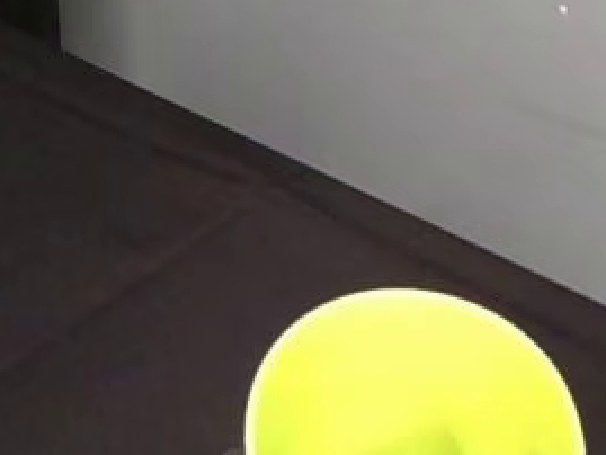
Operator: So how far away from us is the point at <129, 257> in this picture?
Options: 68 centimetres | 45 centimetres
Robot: 45 centimetres
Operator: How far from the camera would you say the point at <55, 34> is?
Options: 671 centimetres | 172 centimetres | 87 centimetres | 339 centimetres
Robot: 87 centimetres
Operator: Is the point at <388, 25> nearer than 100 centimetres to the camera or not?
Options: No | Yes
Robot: Yes
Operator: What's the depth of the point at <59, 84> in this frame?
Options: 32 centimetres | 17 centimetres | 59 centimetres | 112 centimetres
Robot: 59 centimetres
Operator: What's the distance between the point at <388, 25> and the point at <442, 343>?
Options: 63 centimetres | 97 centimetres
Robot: 63 centimetres
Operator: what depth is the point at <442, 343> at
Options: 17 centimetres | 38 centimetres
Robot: 17 centimetres
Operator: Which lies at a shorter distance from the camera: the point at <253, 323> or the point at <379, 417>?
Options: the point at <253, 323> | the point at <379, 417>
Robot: the point at <379, 417>
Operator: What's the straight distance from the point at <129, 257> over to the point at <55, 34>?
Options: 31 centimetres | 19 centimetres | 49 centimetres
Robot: 49 centimetres
